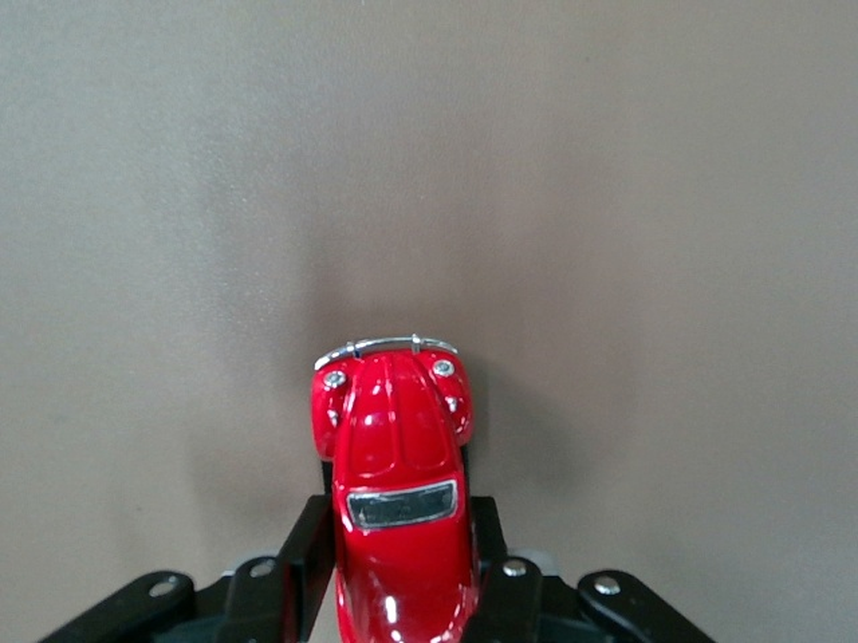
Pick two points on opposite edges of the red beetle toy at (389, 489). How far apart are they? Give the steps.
Physical span ≈ 3.4 cm
Edges: (332, 492), (466, 487)
Span in pixels = √((466 - 332)² + (492 - 487)²) = 134 px
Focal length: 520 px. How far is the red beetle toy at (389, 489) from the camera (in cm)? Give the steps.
Depth = focal length · physical span / span in pixels = 520 · 3.4 / 134 = 13.2 cm
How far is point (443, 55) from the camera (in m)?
0.15
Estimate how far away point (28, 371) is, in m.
0.15
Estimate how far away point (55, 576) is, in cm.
15.6
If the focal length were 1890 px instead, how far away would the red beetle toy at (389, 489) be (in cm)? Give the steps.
Depth = focal length · physical span / span in pixels = 1890 · 3.4 / 134 = 48.0 cm
